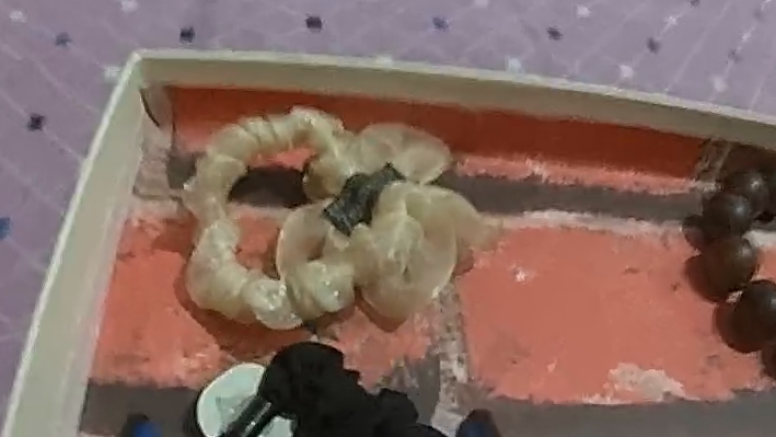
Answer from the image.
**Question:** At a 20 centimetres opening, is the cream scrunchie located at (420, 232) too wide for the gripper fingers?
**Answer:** No.

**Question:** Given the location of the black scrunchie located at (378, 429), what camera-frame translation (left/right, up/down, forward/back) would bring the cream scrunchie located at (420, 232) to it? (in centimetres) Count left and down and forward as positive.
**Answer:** (1, 5, -3)

